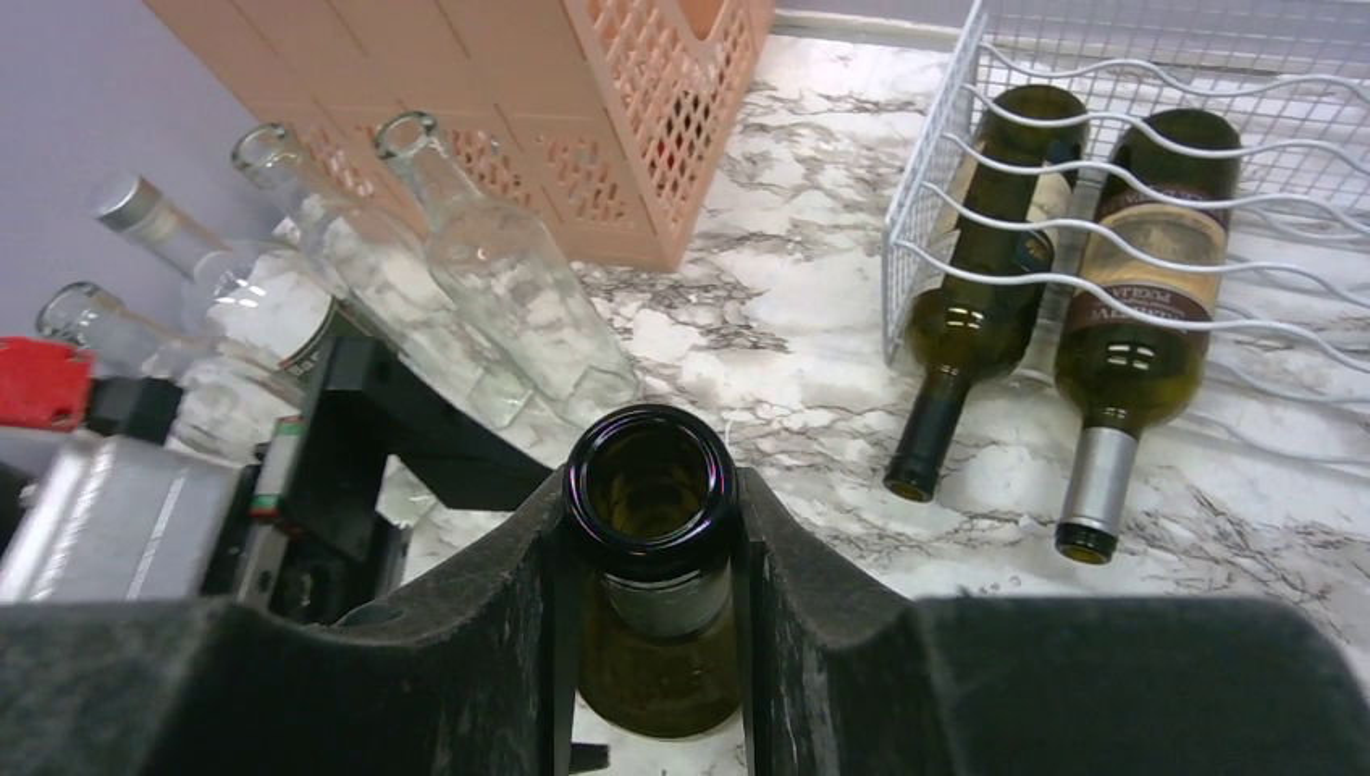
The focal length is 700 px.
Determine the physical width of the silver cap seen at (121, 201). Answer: 3.1 centimetres
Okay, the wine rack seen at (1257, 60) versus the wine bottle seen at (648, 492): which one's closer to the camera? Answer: the wine bottle
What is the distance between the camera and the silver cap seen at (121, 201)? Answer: 37.1 centimetres
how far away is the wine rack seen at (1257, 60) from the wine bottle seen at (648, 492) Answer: 65.9 centimetres
